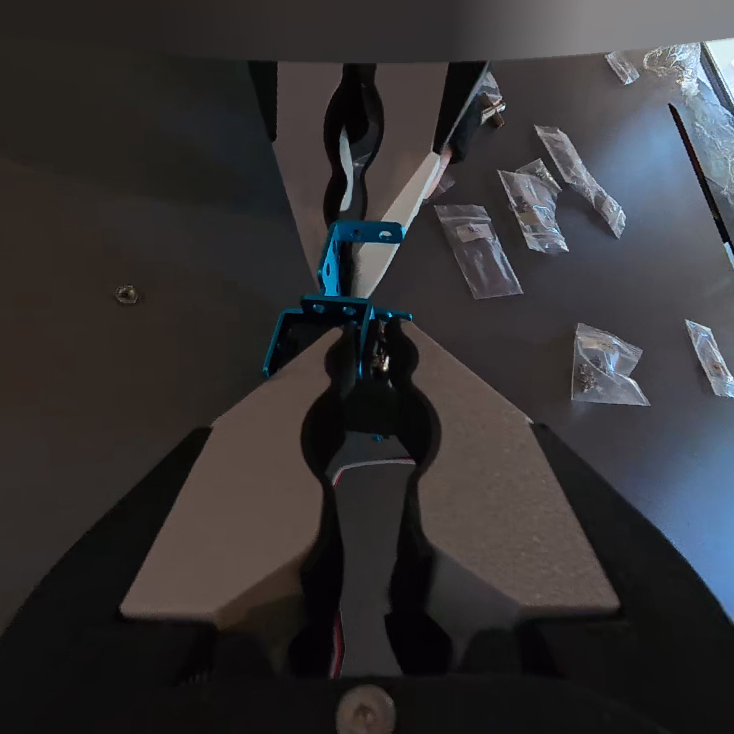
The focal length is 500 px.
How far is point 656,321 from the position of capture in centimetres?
36.5

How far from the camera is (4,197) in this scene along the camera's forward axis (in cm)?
17.2

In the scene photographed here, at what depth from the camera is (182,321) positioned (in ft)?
0.61

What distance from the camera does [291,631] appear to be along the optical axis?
0.239 feet

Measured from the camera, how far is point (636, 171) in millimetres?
463

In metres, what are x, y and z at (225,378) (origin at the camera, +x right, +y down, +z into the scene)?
(-0.052, 0.004, 0.184)

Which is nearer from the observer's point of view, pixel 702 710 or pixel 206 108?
pixel 702 710

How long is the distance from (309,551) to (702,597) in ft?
0.17

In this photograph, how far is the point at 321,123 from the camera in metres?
0.18

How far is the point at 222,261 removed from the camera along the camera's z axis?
8.05 inches

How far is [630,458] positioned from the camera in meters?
0.28

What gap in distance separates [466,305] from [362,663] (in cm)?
17.6

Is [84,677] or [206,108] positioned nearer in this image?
[84,677]

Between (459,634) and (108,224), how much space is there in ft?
0.60

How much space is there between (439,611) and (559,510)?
0.079 ft

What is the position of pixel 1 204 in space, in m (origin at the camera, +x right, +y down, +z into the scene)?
(-0.124, -0.055, 0.171)

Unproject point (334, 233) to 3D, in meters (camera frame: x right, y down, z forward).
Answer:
(-0.011, -0.046, 0.171)

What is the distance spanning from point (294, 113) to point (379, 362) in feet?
0.33

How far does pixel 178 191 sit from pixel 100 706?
19.5cm

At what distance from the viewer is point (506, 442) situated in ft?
0.30
